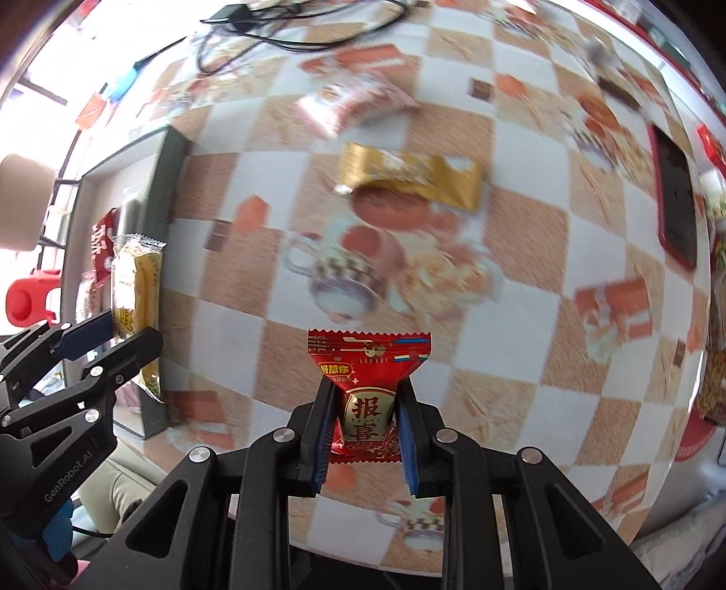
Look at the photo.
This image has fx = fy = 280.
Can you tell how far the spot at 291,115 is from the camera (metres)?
It's 0.196 m away.
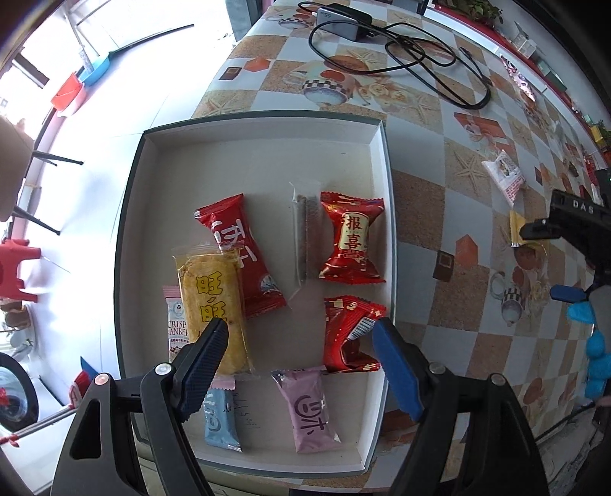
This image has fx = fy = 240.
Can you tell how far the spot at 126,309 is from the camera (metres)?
It's 0.158 m away.
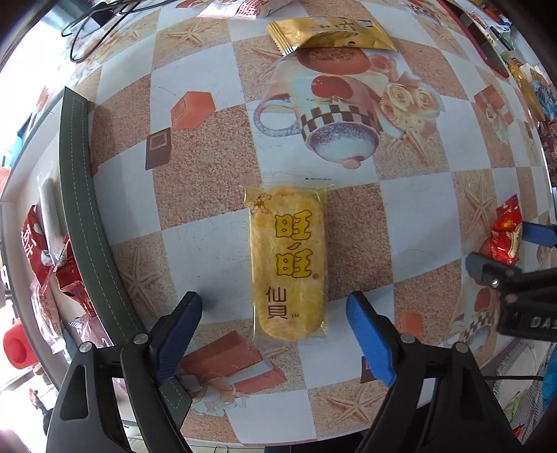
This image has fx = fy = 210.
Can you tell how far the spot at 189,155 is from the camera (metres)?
It's 0.112 m away.
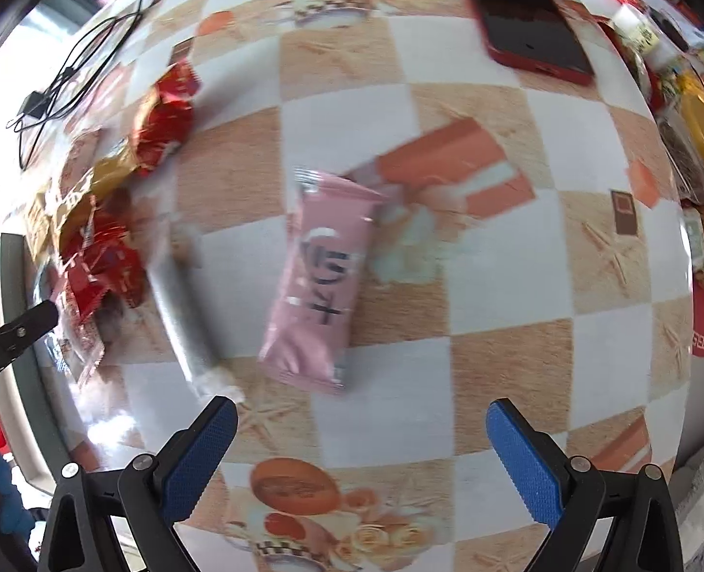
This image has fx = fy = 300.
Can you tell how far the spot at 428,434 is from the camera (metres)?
It's 0.152 m away.
